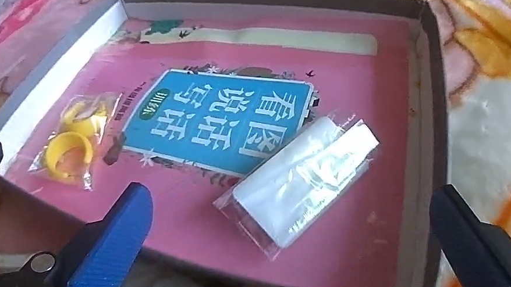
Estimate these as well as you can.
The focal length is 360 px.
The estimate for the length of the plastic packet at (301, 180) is 8.9cm.
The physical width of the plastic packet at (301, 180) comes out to 4.0cm.
